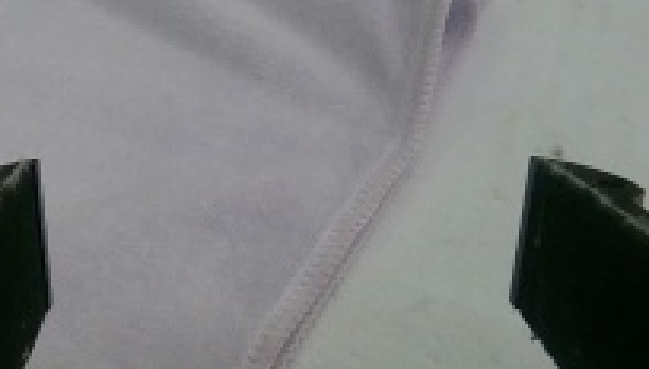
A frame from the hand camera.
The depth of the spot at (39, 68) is 8.7 inches.
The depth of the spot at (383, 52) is 9.1 inches.
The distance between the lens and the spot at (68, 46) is 9.1 inches.
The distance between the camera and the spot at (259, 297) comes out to 6.6 inches.
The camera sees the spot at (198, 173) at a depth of 7.6 inches.
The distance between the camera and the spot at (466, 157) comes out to 7.9 inches.
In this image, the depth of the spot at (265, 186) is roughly 7.5 inches.
